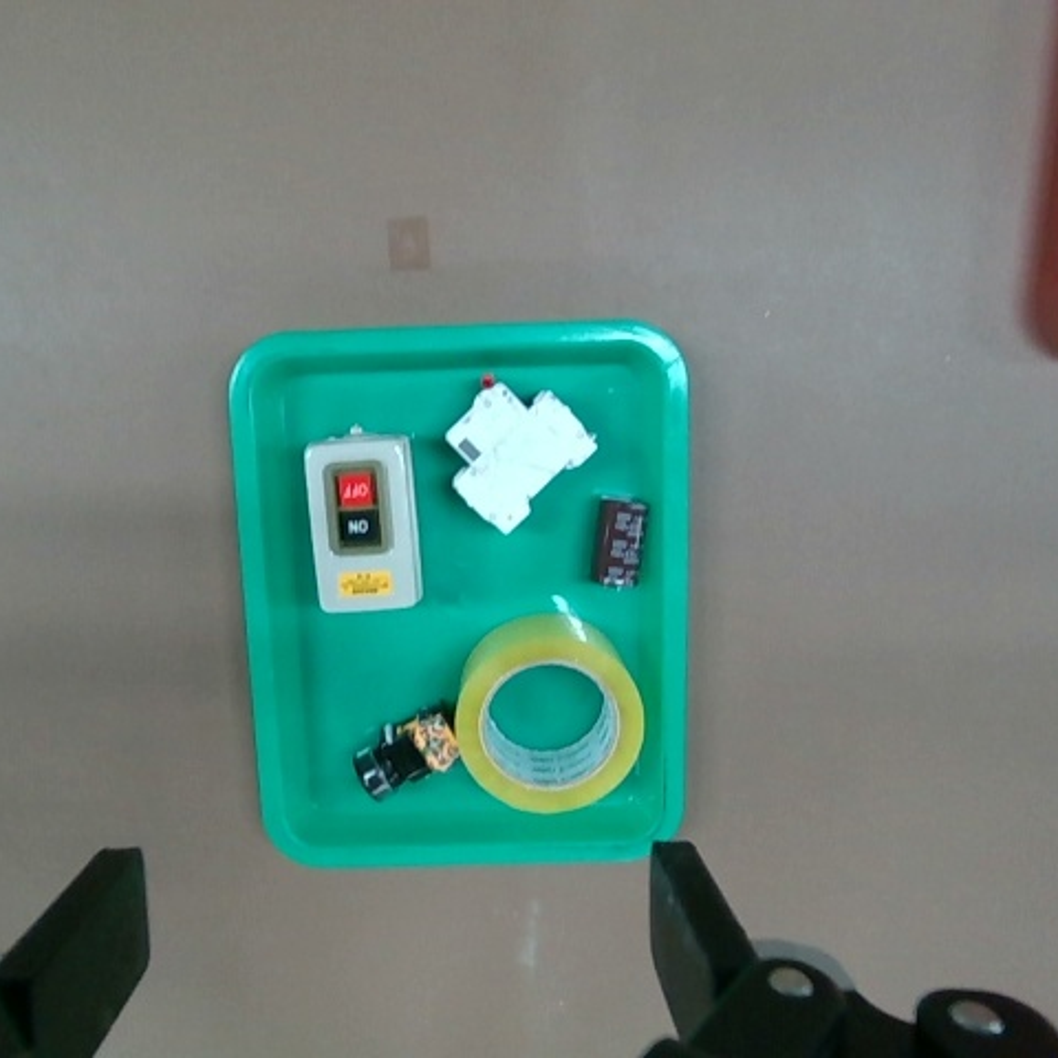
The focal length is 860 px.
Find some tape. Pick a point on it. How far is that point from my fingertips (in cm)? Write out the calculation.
Where the fingertips would meet: at (403, 861), depth ≈ 16.4 cm
Tape: at (534, 781), depth ≈ 51.8 cm
Forward = object depth − fingertip depth = 51.8 − 16.4 = 35.4 cm
Right of the fingertips ≈ 5.8 cm
Down from the fingertips ≈ 8.5 cm
Distance = √(forward² + right² + down²) = √(35.4² + 5.8² + 8.5²) = 36.9 cm
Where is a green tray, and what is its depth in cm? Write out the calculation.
Position in the image: (329, 673)
Edges: (456, 327), (469, 863)
Apparent span = √((469 − 456)² + (863 − 327)²) = 536 px
Actual span ≈ 33.1 cm
Distance from the camera = focal length × actual span ÷ apparent span = 860 × 33.1 ÷ 536 = 53.1 cm
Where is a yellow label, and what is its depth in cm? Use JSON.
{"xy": [373, 583], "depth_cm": 48.6}
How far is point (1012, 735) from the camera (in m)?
0.55
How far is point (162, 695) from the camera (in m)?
0.56
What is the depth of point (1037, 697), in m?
0.54
